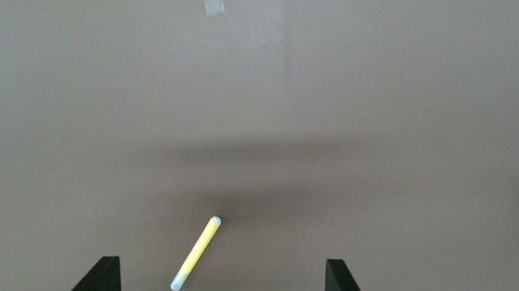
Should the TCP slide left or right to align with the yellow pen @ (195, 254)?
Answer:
left
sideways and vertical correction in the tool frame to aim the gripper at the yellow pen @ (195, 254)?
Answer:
2.5 inches to the left, 5.6 inches down
